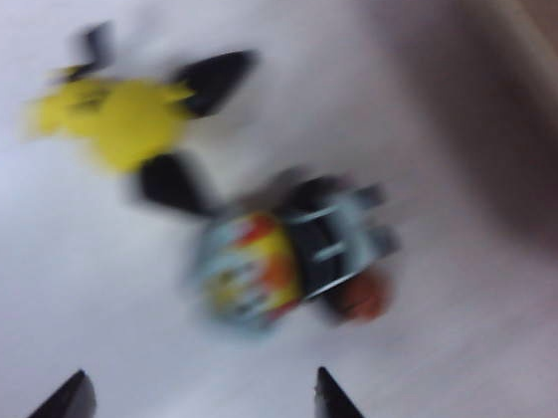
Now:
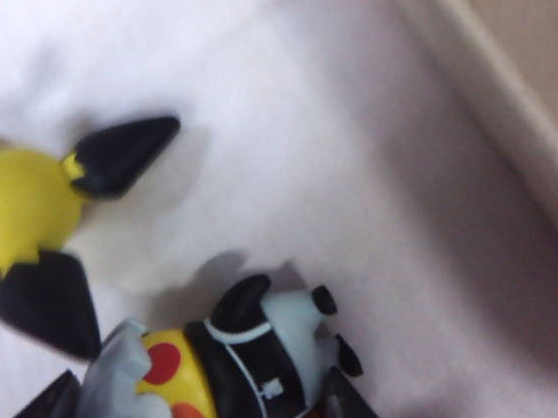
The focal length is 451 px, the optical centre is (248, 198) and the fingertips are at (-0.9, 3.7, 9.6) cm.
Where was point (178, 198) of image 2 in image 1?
[253, 119]
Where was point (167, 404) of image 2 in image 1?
[266, 252]
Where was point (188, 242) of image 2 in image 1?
[262, 153]
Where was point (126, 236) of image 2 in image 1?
[215, 150]
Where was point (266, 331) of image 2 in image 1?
[332, 211]
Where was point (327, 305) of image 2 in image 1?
[375, 198]
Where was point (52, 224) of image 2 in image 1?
[170, 134]
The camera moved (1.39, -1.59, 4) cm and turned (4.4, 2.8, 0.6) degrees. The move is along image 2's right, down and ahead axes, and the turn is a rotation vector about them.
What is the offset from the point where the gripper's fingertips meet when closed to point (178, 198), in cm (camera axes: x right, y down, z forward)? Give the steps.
In image 1: (253, 119)
Lens distortion: small
With the camera's turn undone = (253, 119) rotated by (-4.4, -2.8, -0.6) degrees = (230, 154)
Parallax in x = 230 − 178 = 52 px
Pixels from centre = 230 − 248 = -18 px
Depth = (focal length × move right − pixels from centre × move ahead) / parallax = (451 × 1.39 − (-18) × 4) / 52 = (626.89 − (-72)) / 52 = 698.89 / 52 = 13.4 cm
Right of the camera = (x − centre x) × depth / focal length = (178 − 248) × 13.4 / 451 = -2.1 cm
Down from the camera = (y − centre y) × depth / focal length = (198 − 198) × 13.4 / 451 = 0.0 cm
Offset = (right, down, depth) − fingertips = (-2.1, 0.0, 13.4) − (-0.9, 3.7, 9.6) = (-1.2, -3.7, 3.8) cm
Between the fingers? no
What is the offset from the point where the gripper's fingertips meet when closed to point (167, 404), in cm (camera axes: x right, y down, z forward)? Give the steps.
In image 1: (266, 252)
Lens distortion: small
With the camera's turn undone = (266, 252) rotated by (-4.4, -2.8, -0.6) degrees = (245, 287)
Parallax in y = 287 − 404 = -117 px
Pixels from centre = 287 − 198 = 89 px
Depth = (focal length × move down − pixels from centre × move ahead) / parallax = (451 × (-1.59) − 89 × 4) / (-117) = (-717.09 − 356) / (-117) = -1073.09 / (-117) = 9.2 cm
Right of the camera = (x − centre x) × depth / focal length = (167 − 248) × 9.2 / 451 = -1.7 cm
Down from the camera = (y − centre y) × depth / focal length = (404 − 198) × 9.2 / 451 = 4.2 cm
Offset = (right, down, depth) − fingertips = (-1.7, 4.2, 9.2) − (-0.9, 3.7, 9.6) = (-0.8, 0.5, -0.4) cm
Between the fingers? yes
